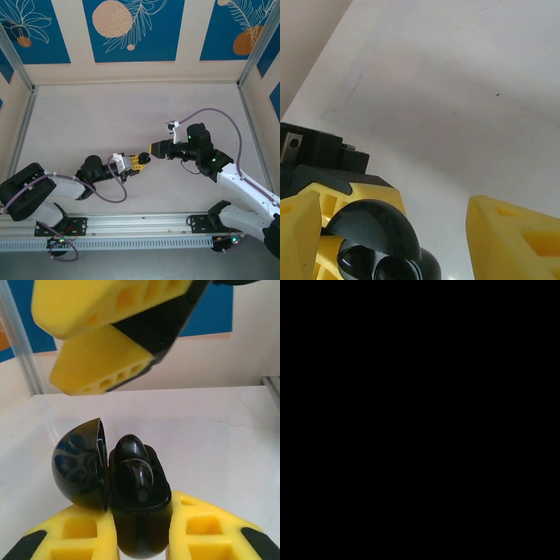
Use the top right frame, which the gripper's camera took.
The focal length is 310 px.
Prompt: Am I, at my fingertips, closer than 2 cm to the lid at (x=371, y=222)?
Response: nope

